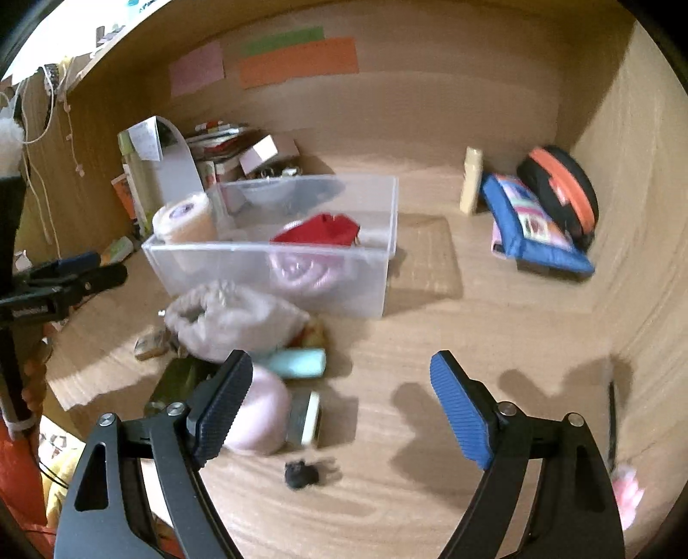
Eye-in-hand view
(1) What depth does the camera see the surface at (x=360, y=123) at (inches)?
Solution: Around 14.1 inches.
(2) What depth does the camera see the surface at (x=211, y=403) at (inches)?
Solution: Around 2.8 inches.
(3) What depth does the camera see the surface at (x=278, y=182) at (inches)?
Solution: Around 12.6 inches.
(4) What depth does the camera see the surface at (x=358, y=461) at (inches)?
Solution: Around 5.6 inches.
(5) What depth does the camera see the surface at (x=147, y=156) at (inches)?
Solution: Around 11.9 inches.
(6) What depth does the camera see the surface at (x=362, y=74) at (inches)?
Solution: Around 11.8 inches.
